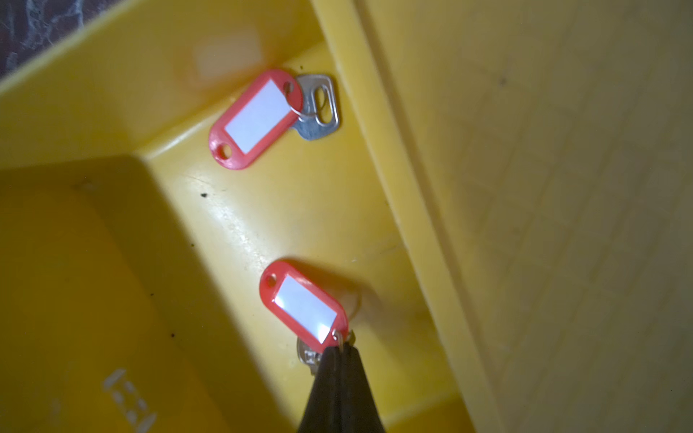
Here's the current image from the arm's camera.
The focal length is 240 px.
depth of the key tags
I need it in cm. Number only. 10.7
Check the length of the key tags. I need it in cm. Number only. 4.9
